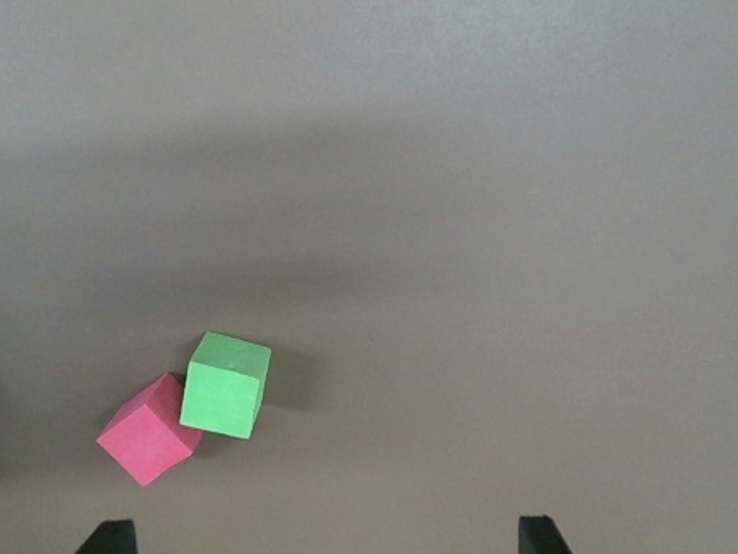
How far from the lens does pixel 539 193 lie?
1.730ft

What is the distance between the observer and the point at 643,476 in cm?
60.6

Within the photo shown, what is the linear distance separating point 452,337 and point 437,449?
115 millimetres

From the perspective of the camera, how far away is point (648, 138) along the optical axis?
51.1 centimetres

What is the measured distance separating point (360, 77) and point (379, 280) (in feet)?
0.54

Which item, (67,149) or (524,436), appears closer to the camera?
(67,149)

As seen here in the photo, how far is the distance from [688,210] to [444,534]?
37.7 centimetres

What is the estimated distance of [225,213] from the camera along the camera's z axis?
0.54m

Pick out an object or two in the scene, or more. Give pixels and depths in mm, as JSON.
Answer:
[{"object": "loose deep pink block", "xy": [148, 429], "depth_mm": 538}, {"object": "green cube", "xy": [226, 384], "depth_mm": 523}]

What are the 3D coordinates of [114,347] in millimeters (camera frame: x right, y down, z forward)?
(-229, 63, 581)

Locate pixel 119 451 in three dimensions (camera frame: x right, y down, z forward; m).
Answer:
(-0.212, 0.148, 0.546)

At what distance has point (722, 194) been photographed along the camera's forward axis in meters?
0.52

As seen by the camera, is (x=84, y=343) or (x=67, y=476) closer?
(x=84, y=343)

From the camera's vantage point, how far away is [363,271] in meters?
0.55

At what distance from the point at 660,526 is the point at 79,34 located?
67.8 cm

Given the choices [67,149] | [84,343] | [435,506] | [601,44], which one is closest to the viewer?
[601,44]

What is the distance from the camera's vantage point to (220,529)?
64.0 centimetres

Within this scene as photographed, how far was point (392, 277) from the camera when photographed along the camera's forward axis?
553mm
